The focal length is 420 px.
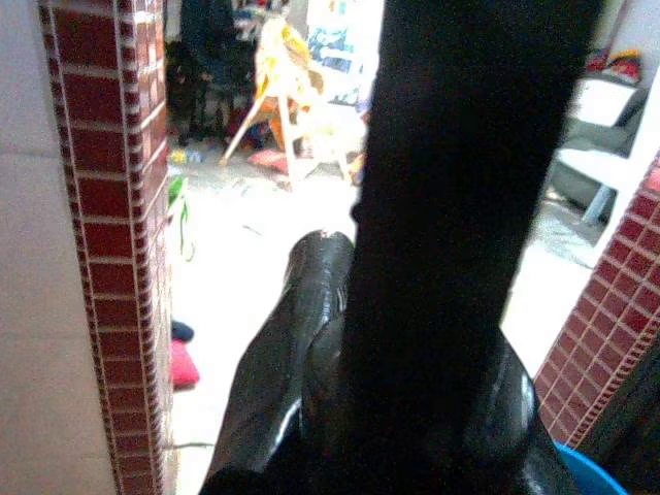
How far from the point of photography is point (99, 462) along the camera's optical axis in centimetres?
64.6

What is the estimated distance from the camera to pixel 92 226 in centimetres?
44.6

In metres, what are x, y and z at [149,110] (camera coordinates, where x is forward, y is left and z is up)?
(0.415, 0.183, 0.132)

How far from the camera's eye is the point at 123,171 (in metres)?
0.421

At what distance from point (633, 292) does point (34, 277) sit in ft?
3.215

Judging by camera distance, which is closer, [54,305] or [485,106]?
[485,106]

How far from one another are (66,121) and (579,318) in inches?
39.45

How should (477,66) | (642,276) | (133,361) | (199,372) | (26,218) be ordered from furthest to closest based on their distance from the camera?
1. (199,372)
2. (642,276)
3. (133,361)
4. (26,218)
5. (477,66)

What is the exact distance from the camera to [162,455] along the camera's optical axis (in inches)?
25.78

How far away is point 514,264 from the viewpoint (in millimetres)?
59

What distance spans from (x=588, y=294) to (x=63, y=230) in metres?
0.970

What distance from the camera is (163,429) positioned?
64.2 centimetres

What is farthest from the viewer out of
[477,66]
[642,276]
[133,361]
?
[642,276]

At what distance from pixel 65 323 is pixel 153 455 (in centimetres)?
27.7

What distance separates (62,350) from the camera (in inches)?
20.70

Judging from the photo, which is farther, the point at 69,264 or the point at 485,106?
the point at 69,264

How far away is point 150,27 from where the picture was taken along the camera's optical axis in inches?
15.64

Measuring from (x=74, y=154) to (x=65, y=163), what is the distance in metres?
0.014

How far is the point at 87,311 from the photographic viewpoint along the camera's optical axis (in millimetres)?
501

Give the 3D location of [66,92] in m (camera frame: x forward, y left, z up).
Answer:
(0.379, 0.241, 0.137)

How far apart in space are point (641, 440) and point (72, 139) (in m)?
1.188

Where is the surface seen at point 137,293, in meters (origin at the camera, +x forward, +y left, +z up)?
(0.497, 0.233, -0.060)

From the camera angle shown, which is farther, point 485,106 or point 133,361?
point 133,361
